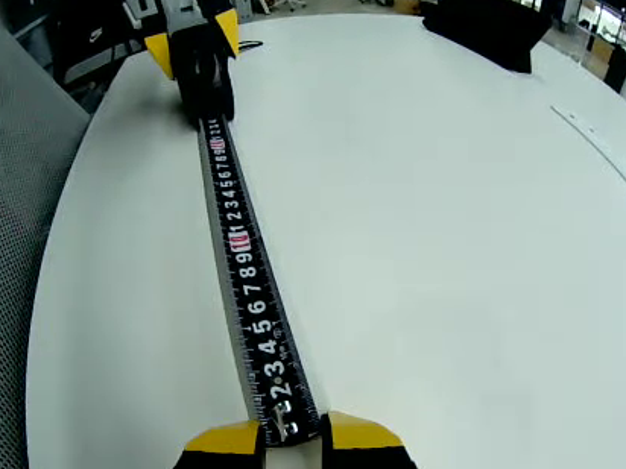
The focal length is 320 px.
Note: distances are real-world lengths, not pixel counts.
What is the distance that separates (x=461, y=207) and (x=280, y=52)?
336 mm

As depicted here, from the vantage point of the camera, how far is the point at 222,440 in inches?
3.08

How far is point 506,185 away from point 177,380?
0.256m

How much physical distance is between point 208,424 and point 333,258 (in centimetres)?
10.5

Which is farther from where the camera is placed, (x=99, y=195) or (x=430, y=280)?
(x=99, y=195)

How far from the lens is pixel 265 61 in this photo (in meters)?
0.372

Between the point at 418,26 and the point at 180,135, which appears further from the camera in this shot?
the point at 418,26

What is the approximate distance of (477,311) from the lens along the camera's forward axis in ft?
0.499

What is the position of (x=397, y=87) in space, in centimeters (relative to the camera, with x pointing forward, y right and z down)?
(31.8, 9.3, -16.1)

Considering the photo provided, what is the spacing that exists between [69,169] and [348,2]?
4822mm

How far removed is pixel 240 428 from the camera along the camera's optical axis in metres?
0.087

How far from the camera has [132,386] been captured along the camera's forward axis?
4.93 inches

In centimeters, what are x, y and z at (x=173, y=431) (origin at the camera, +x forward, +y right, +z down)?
(11.3, -6.0, 8.7)

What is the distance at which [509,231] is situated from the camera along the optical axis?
7.43 inches

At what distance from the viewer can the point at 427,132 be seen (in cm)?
25.8

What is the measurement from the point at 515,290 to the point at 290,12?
4117 millimetres

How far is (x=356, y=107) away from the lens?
11.11 inches

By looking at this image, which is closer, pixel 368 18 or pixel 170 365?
pixel 170 365

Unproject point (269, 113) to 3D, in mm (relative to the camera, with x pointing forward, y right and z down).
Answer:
(276, -37, -111)

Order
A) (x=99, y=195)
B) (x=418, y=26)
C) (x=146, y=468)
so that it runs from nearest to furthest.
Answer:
(x=146, y=468) < (x=99, y=195) < (x=418, y=26)

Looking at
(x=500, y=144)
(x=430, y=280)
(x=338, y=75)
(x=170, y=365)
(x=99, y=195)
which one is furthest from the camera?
(x=338, y=75)

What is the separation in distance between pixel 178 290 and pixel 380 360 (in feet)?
0.361

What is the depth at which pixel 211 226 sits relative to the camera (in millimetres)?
186
